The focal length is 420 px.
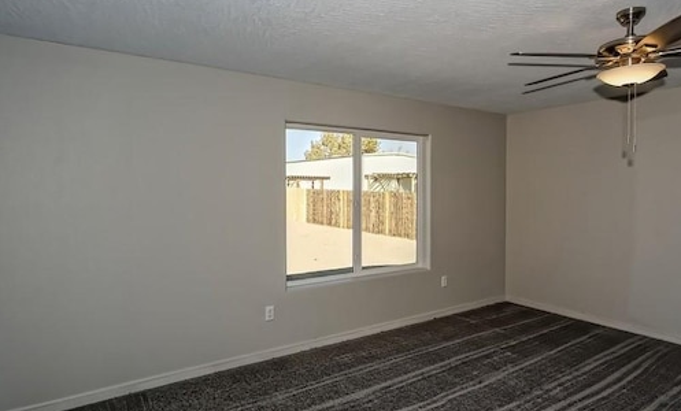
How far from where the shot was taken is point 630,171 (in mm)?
4336

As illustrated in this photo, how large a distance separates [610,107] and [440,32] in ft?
9.45

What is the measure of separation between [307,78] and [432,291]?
268 centimetres

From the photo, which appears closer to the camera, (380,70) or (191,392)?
(191,392)

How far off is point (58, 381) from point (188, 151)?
176 centimetres

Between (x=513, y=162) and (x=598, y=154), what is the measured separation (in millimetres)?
986

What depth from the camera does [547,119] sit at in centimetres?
503

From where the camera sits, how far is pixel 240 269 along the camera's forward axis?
11.0 ft

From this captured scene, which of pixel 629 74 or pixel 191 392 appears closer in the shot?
pixel 629 74

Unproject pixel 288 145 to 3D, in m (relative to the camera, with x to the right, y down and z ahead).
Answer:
(-0.47, -0.52, 3.70)

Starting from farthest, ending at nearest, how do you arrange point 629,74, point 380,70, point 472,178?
point 472,178
point 380,70
point 629,74

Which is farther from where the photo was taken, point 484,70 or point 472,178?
point 472,178

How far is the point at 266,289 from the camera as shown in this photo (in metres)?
3.50

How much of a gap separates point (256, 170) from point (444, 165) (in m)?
2.33

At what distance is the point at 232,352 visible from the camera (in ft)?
10.9

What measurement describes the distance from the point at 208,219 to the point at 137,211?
51cm

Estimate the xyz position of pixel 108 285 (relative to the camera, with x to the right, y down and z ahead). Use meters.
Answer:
(-1.59, 0.55, 2.78)

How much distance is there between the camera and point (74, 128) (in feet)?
8.77

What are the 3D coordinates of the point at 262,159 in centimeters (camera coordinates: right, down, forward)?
(-66, -38, 347)

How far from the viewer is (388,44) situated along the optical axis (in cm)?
280

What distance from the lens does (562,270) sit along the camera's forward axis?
16.0ft

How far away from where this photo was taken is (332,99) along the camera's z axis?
153 inches

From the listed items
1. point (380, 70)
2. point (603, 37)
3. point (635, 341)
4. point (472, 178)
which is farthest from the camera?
point (472, 178)
